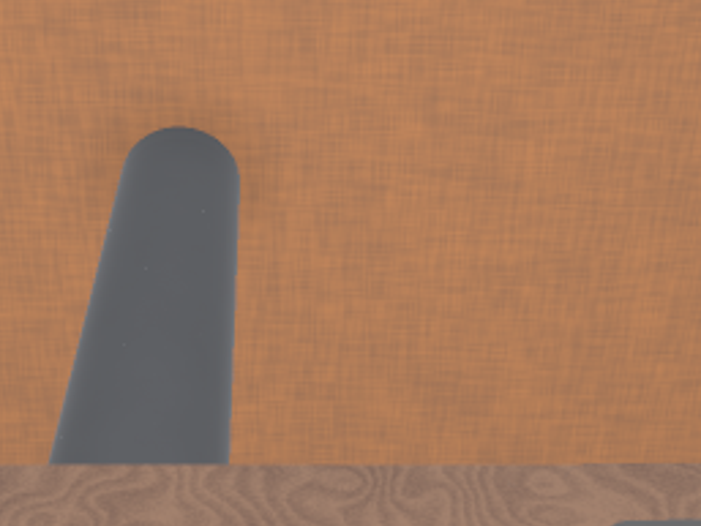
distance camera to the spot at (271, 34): 867mm
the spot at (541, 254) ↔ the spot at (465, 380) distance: 129mm
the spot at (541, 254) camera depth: 968mm
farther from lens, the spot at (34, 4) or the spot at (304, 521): The spot at (34, 4)
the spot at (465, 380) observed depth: 1021mm
